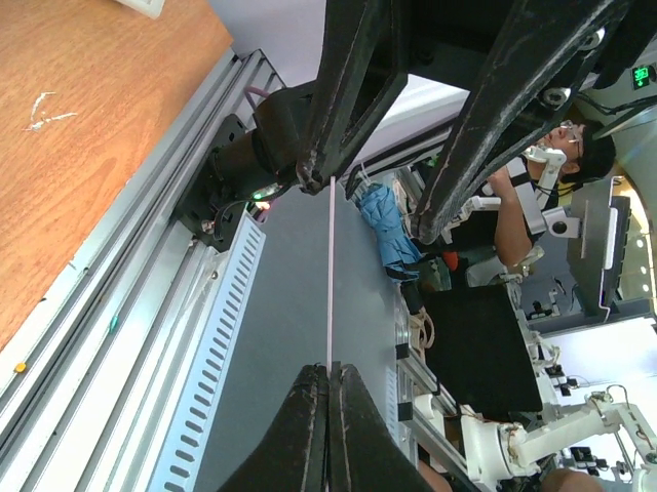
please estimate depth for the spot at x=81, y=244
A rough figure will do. 30 centimeters
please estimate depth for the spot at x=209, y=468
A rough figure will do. 32 centimeters
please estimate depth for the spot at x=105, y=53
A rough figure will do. 37 centimeters
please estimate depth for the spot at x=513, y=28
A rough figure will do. 9 centimeters
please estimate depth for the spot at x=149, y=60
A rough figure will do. 42 centimeters
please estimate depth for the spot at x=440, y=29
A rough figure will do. 14 centimeters
